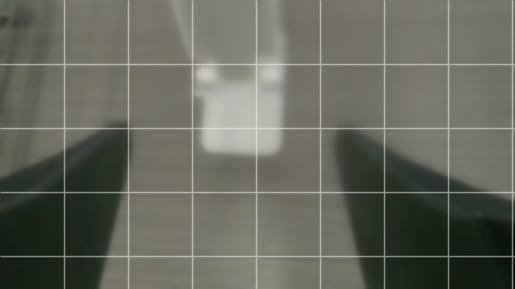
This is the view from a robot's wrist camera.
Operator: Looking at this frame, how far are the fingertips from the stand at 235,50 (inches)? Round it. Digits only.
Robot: 5
